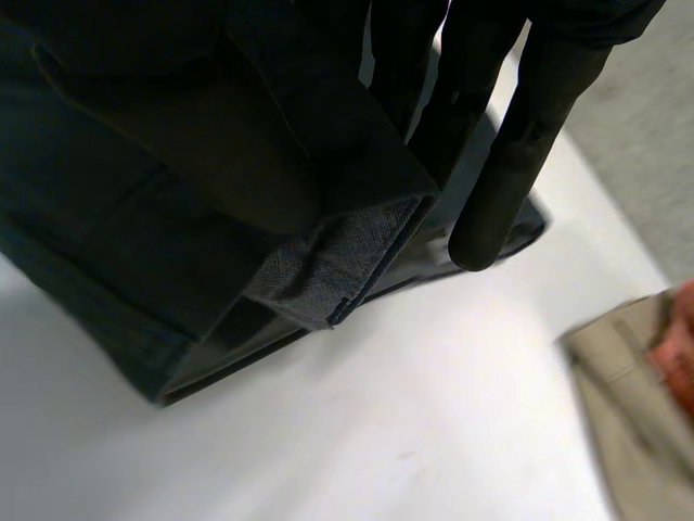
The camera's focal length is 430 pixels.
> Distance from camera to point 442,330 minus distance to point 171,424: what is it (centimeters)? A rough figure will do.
The depth offset of point 442,330 relative to point 171,424 is 11 centimeters.
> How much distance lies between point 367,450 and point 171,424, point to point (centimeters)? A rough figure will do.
Point 171,424 lies at a distance from point 367,450 of about 9 centimeters.
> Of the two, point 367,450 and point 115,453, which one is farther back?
Of point 367,450 and point 115,453, the one sitting further away is point 367,450.
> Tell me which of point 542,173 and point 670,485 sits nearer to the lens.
Of point 542,173 and point 670,485, the one in front from the camera's view is point 670,485.
